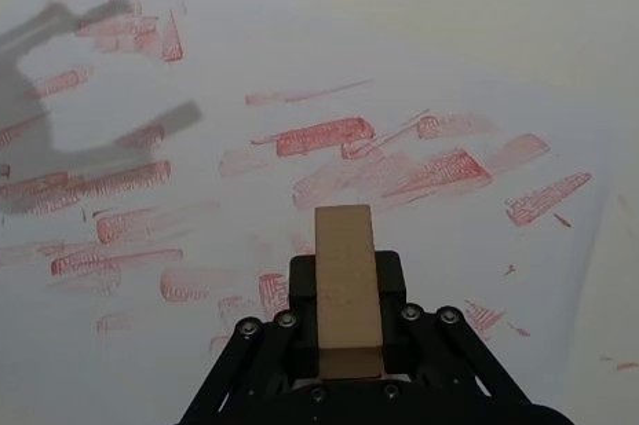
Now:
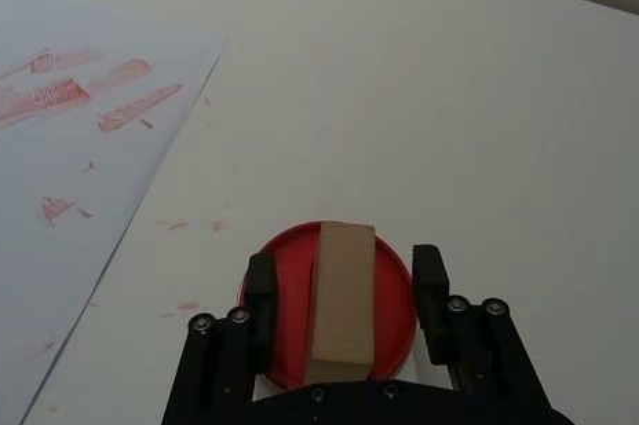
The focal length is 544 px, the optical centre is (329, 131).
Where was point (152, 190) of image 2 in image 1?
[585, 310]
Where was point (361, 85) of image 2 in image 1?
out of view
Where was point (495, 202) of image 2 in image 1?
out of view
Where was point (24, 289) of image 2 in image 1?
hidden
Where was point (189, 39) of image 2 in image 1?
[588, 115]
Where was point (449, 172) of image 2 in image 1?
out of view
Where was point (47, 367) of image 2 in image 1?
out of view
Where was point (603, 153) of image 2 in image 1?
out of view
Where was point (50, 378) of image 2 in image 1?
out of view
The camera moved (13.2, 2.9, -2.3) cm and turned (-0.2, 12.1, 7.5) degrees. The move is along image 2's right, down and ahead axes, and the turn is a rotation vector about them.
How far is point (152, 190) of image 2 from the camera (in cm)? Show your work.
Match in image 1: (585, 310)
Lens distortion: small
Corrected for the turn = (585, 310) rotated by (0.2, -12.1, -7.5) degrees = (475, 269)
Disparity in x = 475 - 152 = 323 px
Pixels from centre = 475 - 329 = 146 px
Depth = (focal length × move right - pixels from centre × move ahead) / disparity = (544 × 13.2 - 146 × (-2.3)) / 323 = (7180.8 - (-335.8)) / 323 = 7516.6 / 323 = 23.3 cm
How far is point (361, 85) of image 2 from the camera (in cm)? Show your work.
Match in image 1: out of view, so can't triangulate
Depth by eye ≈ 27.7 cm
